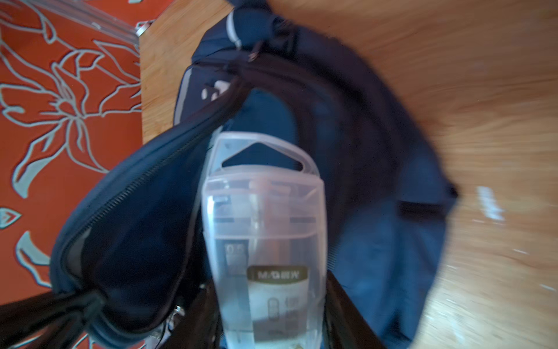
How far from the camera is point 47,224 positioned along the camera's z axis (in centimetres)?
47.8

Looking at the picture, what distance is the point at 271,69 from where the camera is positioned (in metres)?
0.22

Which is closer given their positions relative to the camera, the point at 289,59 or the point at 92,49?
the point at 289,59

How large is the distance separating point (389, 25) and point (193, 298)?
0.38m

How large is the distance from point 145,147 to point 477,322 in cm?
31.2

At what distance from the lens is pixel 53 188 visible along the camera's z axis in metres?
0.49

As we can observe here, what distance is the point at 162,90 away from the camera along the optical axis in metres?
0.53

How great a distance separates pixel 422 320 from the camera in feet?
0.65

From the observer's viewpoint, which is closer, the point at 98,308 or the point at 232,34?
the point at 98,308

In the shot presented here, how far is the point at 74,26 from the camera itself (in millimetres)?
530

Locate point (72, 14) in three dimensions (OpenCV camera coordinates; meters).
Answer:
(-0.538, -0.388, 0.521)

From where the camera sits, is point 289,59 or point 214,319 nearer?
point 214,319

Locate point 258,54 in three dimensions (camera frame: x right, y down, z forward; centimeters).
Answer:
(-1.7, -13.2, 24.1)

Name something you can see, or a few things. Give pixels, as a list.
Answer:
- clear plastic pen box (262, 210)

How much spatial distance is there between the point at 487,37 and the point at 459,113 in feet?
0.20

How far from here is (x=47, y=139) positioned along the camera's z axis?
1.586 ft

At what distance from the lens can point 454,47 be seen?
0.18 metres
